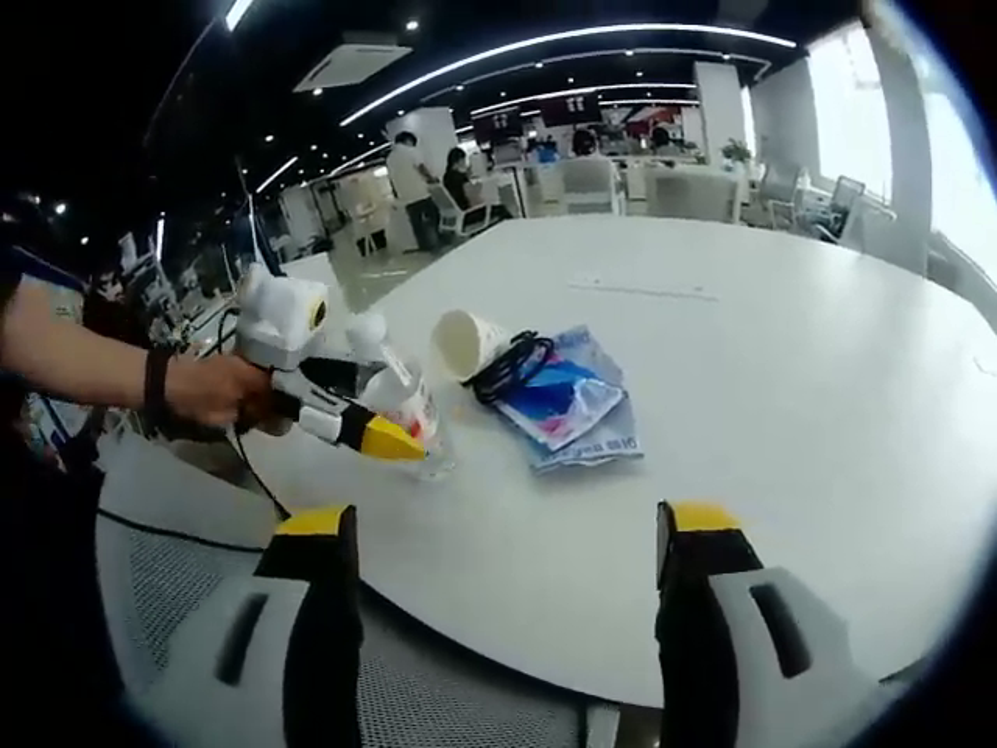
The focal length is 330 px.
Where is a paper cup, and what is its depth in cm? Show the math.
Location: (469, 342)
Opposite edges: (443, 315), (490, 362)
Apparent span = √((490 - 443)² + (362 - 315)²) = 66 px
Actual span ≈ 7.5 cm
Distance from the camera = focal length × actual span / apparent span = 330 × 7.5 / 66 = 37.5 cm
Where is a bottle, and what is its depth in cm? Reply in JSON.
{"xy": [396, 393], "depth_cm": 25.8}
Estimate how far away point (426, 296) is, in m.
0.715
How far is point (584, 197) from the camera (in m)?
2.330
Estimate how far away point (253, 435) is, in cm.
43.0
